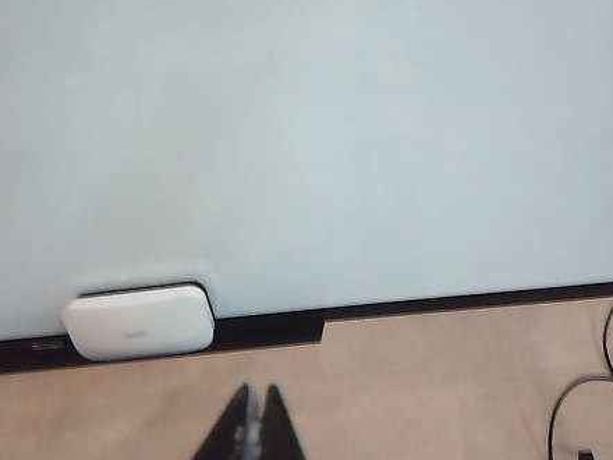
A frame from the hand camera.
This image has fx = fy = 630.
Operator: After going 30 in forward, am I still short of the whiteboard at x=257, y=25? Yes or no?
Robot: no
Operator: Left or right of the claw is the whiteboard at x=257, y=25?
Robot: I'd say left.
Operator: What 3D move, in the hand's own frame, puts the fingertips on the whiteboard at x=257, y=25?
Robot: Move 1.7 in left, 3.1 in down and 14.5 in forward.
